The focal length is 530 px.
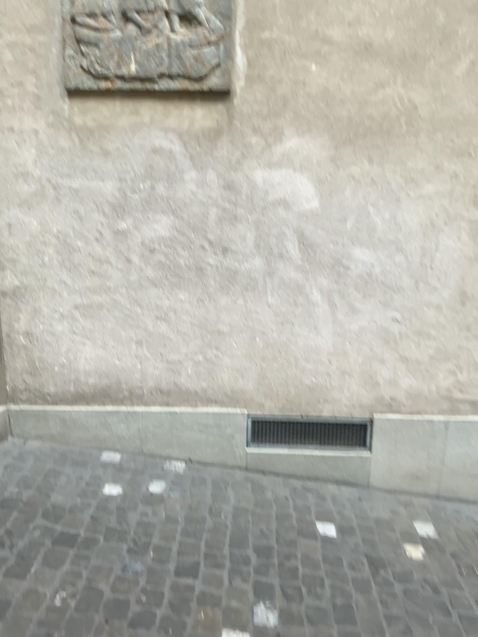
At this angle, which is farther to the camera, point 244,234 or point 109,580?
point 244,234

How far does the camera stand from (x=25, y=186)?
261 cm

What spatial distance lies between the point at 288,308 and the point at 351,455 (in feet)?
2.88

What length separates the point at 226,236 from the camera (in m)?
2.62

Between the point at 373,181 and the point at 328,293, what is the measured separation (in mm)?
583

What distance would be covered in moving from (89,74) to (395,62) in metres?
1.42

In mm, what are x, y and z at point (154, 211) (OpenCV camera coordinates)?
(-414, -495, 2613)

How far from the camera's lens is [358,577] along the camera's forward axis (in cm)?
230

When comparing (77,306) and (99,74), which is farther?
(77,306)

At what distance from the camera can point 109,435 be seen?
9.41 ft

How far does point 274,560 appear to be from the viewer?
91.4 inches

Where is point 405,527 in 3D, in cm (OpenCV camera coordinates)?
(86, 111, 270)

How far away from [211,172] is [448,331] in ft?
4.69

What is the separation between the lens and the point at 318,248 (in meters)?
2.62

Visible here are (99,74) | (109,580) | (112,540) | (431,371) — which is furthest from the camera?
(431,371)

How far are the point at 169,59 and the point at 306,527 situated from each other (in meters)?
2.31

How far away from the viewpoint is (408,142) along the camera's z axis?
2.49 m

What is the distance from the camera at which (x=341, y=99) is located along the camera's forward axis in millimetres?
2469

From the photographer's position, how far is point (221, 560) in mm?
2268

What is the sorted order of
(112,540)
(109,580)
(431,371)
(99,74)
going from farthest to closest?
(431,371), (99,74), (112,540), (109,580)

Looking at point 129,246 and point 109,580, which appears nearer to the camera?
point 109,580

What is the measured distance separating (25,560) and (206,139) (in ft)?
6.54

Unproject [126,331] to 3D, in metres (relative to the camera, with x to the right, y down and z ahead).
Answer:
(-0.58, 0.10, 2.75)
